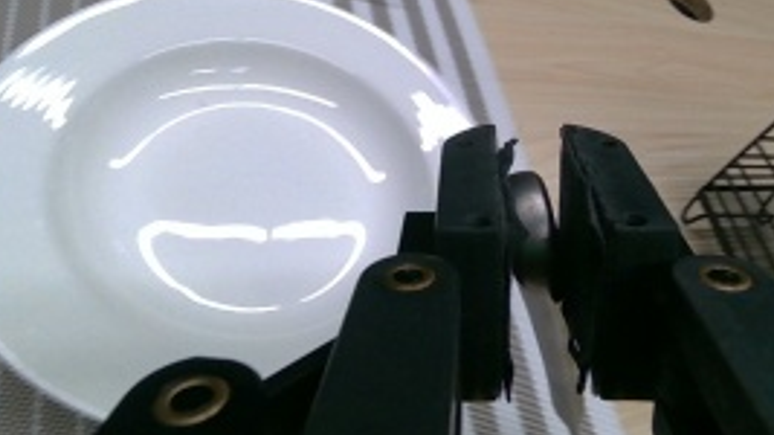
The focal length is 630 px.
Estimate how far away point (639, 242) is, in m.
0.076
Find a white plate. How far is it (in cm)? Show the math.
Position in the image: (189, 163)
Endpoints: (26, 375), (319, 4)
Span in pixels = √((319 − 26)² + (375 − 4)²) = 473 px
Actual span ≈ 20.0 cm
Depth = focal length × actual span ÷ span in pixels = 630 × 20.0 ÷ 473 = 26.6 cm
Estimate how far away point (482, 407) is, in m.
0.268
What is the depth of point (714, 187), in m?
0.361
